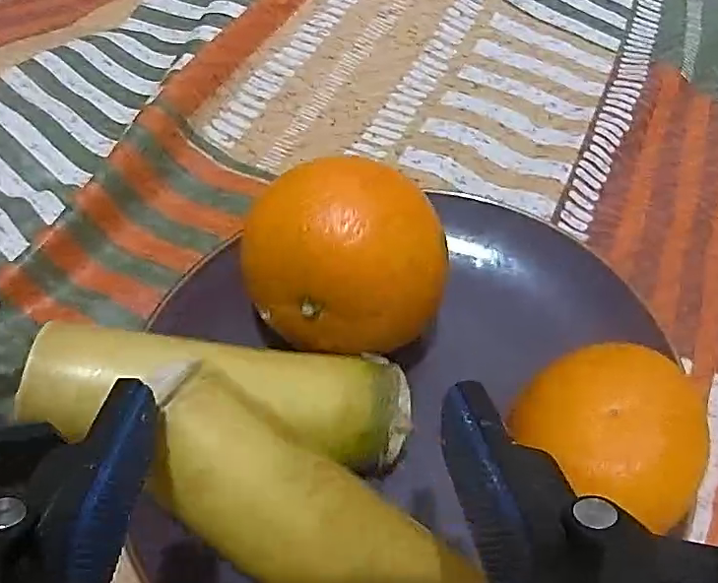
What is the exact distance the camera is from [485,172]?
270 mm

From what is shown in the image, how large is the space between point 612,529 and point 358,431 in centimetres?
10.0

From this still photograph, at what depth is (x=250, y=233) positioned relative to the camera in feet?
0.594

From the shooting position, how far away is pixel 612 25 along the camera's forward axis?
327mm

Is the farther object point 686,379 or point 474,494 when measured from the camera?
point 686,379

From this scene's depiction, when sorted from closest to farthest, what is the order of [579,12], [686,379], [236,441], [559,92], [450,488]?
1. [236,441]
2. [686,379]
3. [450,488]
4. [559,92]
5. [579,12]

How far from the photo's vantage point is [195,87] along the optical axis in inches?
10.74

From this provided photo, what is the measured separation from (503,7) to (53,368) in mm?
310

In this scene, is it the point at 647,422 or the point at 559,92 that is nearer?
the point at 647,422

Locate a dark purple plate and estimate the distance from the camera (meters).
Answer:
(550, 285), 0.224 meters

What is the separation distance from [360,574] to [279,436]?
3.9 cm

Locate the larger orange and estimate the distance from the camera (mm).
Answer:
[343, 252], 168 mm

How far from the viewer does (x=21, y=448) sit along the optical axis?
0.403 ft

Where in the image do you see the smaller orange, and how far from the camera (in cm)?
[609, 434], 15.2 cm

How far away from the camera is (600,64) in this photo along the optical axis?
0.311 meters

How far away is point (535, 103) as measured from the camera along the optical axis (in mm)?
293

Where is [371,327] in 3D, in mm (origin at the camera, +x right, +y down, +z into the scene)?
(4, 10, 175)

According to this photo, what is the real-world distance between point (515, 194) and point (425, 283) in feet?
0.347

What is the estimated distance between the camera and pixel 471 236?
23.4 centimetres

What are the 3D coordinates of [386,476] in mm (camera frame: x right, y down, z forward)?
(10, 59, 190)
